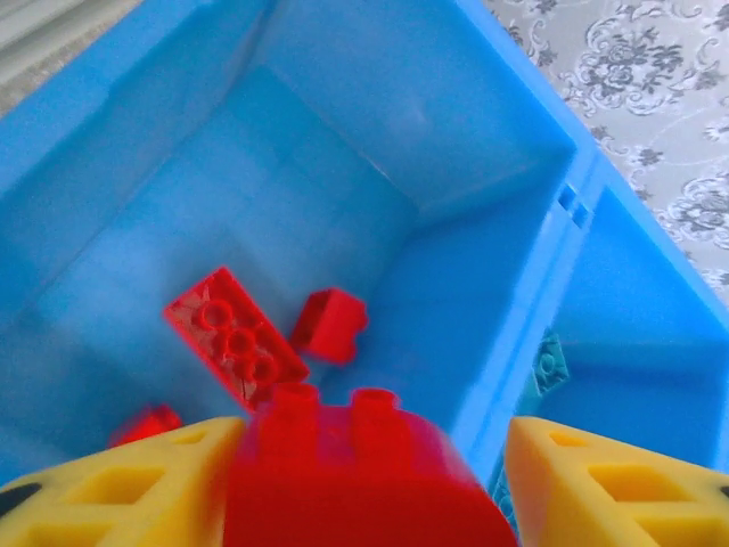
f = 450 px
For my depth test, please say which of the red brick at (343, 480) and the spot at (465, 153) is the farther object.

The spot at (465, 153).

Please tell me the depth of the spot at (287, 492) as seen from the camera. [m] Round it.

0.06 m.

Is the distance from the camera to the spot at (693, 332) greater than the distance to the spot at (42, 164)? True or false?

True.

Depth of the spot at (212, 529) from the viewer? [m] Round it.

0.07 m.

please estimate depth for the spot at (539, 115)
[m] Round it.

0.18 m.

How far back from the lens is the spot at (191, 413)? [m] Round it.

0.20 m.

